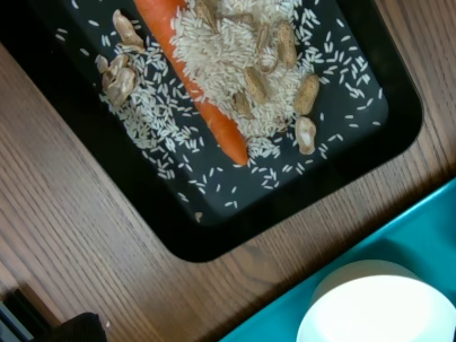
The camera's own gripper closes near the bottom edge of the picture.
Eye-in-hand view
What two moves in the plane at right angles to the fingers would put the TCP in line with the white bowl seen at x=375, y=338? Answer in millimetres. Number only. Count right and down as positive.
[81, 166]
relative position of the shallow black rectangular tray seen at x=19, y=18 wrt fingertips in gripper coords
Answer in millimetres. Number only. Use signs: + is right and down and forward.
[-166, -77, 189]
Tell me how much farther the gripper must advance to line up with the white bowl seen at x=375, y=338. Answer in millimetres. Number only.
158
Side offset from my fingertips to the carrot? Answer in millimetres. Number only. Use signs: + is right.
-32
